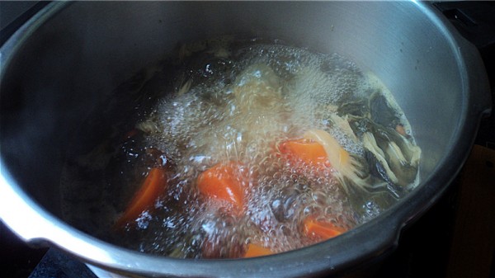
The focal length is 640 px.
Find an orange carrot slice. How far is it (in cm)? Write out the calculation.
Pixel: (144, 195)
Edge pixels: (120, 226), (164, 169)
Apparent size = √((164 - 120)² + (226 - 169)²) = 72 px
Real size ≈ 4.0 cm
Distance from the camera = focal length × real size / apparent size = 640 × 4.0 / 72 = 35.6 cm
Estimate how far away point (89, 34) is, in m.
0.401
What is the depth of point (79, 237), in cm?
26.6
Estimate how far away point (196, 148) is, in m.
0.378
